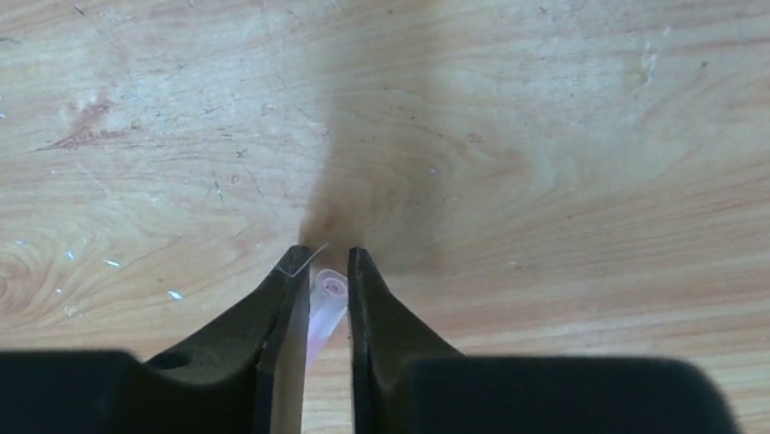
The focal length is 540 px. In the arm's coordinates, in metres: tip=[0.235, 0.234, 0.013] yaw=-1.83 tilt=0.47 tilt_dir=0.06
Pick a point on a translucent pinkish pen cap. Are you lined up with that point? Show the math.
Translucent pinkish pen cap: pixel (329, 282)
Spot straight below the gripper: (333, 259)
Offset right in the image ≈ 0.000 m
Offset up in the image ≈ -0.007 m
Image right, in the arm's axes = (cos(yaw), sin(yaw)) = (cos(-1.83), sin(-1.83)) = (-0.256, -0.967)
Image up, in the arm's axes = (-sin(yaw), cos(yaw)) = (0.967, -0.256)
Move = offset right × image right + offset up × image up = 0.000 × (-0.256, -0.967) + (-0.007) × (0.967, -0.256) = (-0.007, 0.002) m
New position = tip + move = (0.235, 0.234) + (-0.007, 0.002) = (0.228, 0.236) m
Distance to move = √((-0.007)² + 0.002²) = 0.007 m
Lined up (within 0.02 m)? 0.007 < 0.02, so yes
